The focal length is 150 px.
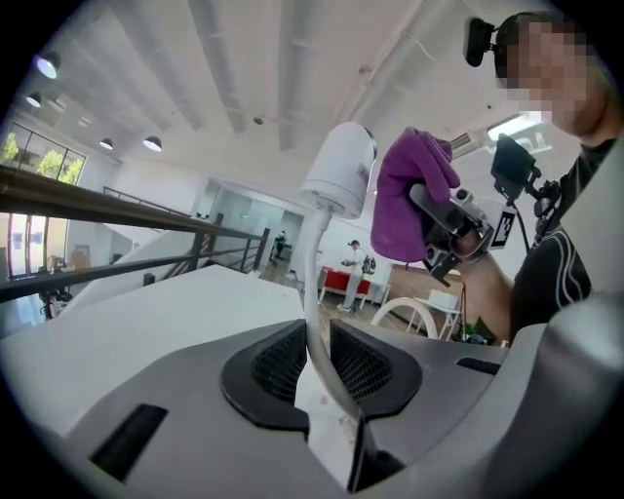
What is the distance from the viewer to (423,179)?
0.419ft

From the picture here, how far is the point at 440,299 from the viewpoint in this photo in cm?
243.1

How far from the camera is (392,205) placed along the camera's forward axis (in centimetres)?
15.6

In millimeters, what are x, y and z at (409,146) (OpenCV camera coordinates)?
(89, -99, 114)

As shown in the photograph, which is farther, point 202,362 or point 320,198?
point 320,198

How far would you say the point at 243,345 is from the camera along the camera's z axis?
0.066m

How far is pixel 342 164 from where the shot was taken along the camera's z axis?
0.432 feet

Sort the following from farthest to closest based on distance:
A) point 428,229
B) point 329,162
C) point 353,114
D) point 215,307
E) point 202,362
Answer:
point 353,114 > point 215,307 > point 428,229 > point 329,162 > point 202,362

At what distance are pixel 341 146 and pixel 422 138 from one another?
0.276 ft

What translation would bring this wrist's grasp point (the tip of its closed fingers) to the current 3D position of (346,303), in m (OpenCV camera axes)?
(0.714, 1.320, 3.392)

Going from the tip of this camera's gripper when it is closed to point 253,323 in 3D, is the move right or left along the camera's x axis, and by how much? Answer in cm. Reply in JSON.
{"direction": "left", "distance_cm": 23.4}

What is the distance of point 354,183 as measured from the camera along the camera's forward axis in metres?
0.133

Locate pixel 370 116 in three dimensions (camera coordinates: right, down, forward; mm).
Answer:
(962, -2382, 2052)

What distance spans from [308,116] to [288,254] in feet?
15.983

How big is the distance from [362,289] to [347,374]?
3930 mm

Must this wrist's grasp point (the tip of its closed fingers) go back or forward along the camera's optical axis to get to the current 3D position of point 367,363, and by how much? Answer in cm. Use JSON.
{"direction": "back", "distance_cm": 4.4}

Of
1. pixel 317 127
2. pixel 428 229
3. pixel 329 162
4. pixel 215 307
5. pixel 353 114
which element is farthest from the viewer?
pixel 317 127

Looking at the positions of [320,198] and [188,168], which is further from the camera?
[188,168]

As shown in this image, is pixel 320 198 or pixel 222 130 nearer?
pixel 320 198

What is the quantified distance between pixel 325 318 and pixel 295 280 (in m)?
2.452

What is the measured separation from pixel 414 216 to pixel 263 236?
156.63 inches

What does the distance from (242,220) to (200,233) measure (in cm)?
521.2

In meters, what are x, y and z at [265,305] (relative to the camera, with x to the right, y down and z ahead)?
(-0.242, 0.269, 0.646)

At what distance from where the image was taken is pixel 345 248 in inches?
176.36

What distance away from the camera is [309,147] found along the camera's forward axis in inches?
141.05

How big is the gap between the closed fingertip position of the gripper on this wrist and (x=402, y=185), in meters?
0.153

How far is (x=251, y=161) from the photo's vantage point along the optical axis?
3.860 m
